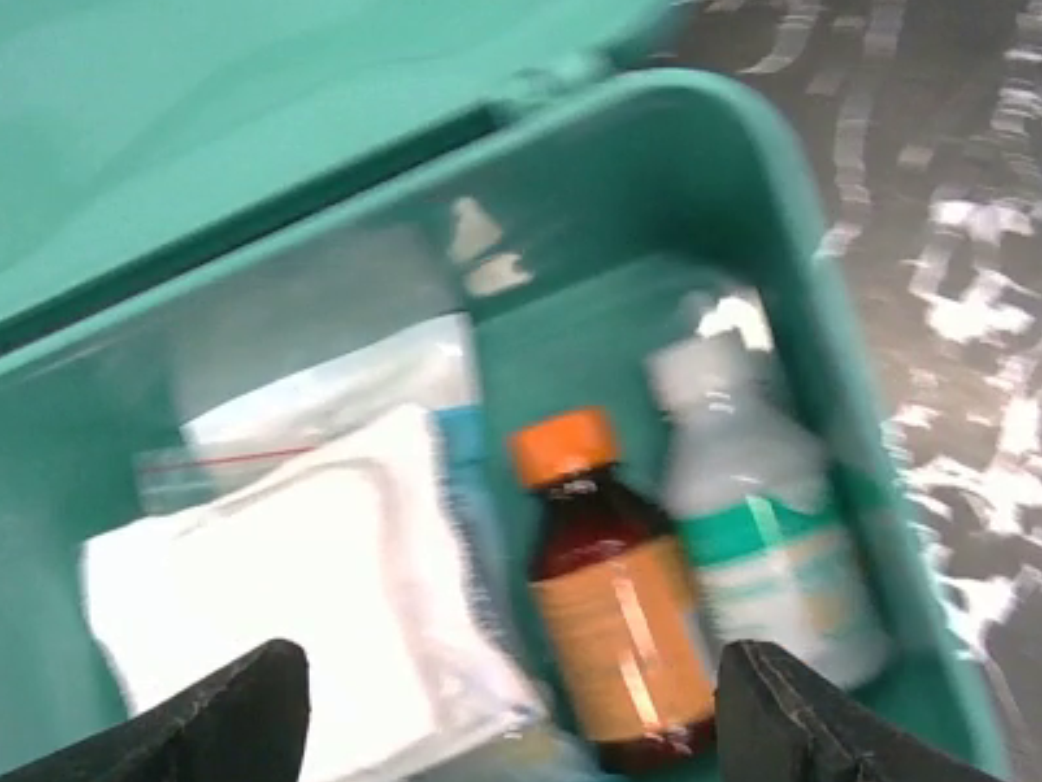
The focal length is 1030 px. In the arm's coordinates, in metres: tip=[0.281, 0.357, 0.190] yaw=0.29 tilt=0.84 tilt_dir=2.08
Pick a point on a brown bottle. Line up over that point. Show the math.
Brown bottle: at (611, 614)
Where the gripper would land: (628, 577)
Error right in the picture: about -0.004 m
Error up in the picture: about -0.010 m
Picture right, in the arm's axes = (cos(yaw), sin(yaw)) = (cos(0.29), sin(0.29)) = (0.958, 0.286)
Picture up, in the arm's axes = (-sin(yaw), cos(yaw)) = (-0.286, 0.958)
Move = error right * picture right + error up * picture up = -0.004 * (0.958, 0.286) + (-0.010) * (-0.286, 0.958) = (-0.001, -0.011) m
New position = tip + move = (0.281, 0.357) + (-0.001, -0.011) = (0.280, 0.346) m
Length of the move = sqrt((-0.001)^2 + (-0.011)^2) = 0.011 m
Lined up before moving (within 0.02 m)? 0.011 < 0.02, so yes
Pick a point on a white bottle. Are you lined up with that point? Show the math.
White bottle: at (773, 562)
Where the gripper would land: (628, 577)
Error right in the picture: about 0.037 m
Error up in the picture: about 0.005 m
Picture right, in the arm's axes = (cos(yaw), sin(yaw)) = (cos(0.29), sin(0.29)) = (0.958, 0.286)
Picture up, in the arm's axes = (-sin(yaw), cos(yaw)) = (-0.286, 0.958)
Move = error right * picture right + error up * picture up = 0.037 * (0.958, 0.286) + 0.005 * (-0.286, 0.958) = (0.034, 0.015) m
New position = tip + move = (0.281, 0.357) + (0.034, 0.015) = (0.315, 0.372) m
Length of the move = sqrt(0.034^2 + 0.015^2) = 0.037 m
Lined up (within 0.02 m)? 0.037 >= 0.02, so no
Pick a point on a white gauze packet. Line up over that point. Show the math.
White gauze packet: at (292, 601)
Where the gripper would land: (628, 577)
Error right in the picture: about -0.084 m
Error up in the picture: about -0.006 m
Picture right, in the arm's axes = (cos(yaw), sin(yaw)) = (cos(0.29), sin(0.29)) = (0.958, 0.286)
Picture up, in the arm's axes = (-sin(yaw), cos(yaw)) = (-0.286, 0.958)
Move = error right * picture right + error up * picture up = -0.084 * (0.958, 0.286) + (-0.006) * (-0.286, 0.958) = (-0.079, -0.030) m
New position = tip + move = (0.281, 0.357) + (-0.079, -0.030) = (0.202, 0.327) m
Length of the move = sqrt((-0.079)^2 + (-0.030)^2) = 0.085 m
Lined up before moving (within 0.02 m)? 0.085 >= 0.02, so no
